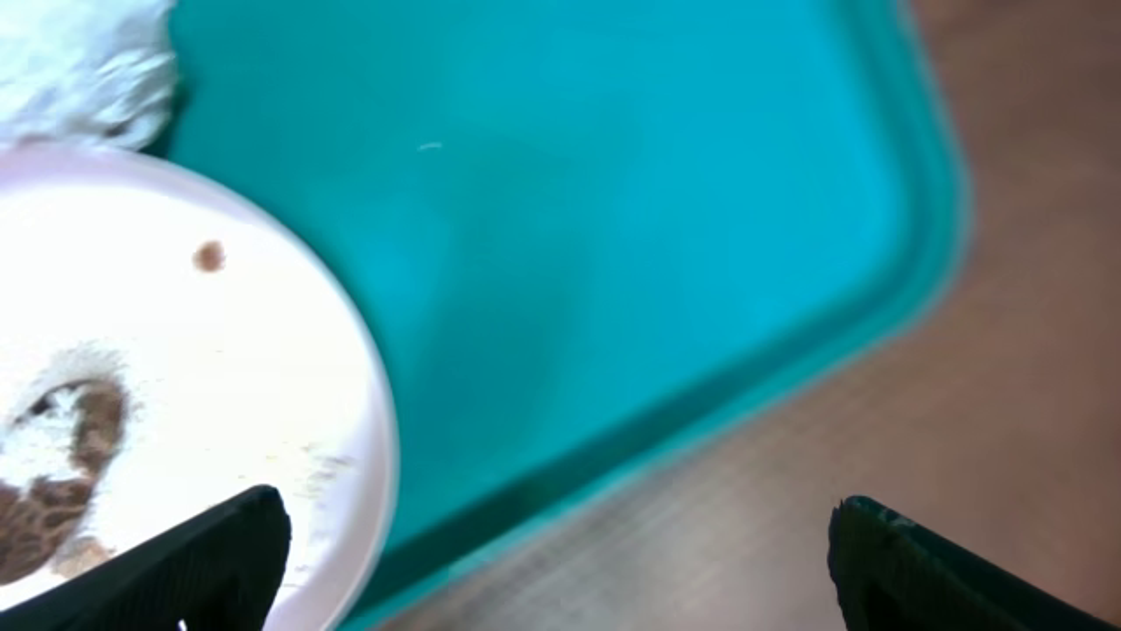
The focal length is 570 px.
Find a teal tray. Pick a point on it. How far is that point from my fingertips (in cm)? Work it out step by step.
Where the fingertips would meet: at (556, 519), depth ≈ 9.5 cm
Teal tray: at (620, 195), depth ≈ 20.6 cm
Ahead = object depth - fingertip depth = 20.6 - 9.5 = 11.1 cm
Right of the fingertips ≈ 2.2 cm
Down from the fingertips ≈ -7.8 cm
Total distance = sqrt(ahead^2 + right^2 + down^2) = sqrt(11.1^2 + 2.2^2 + (-7.8)^2) = 13.7 cm
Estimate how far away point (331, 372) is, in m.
0.193
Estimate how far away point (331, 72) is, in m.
0.187
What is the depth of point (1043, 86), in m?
0.228
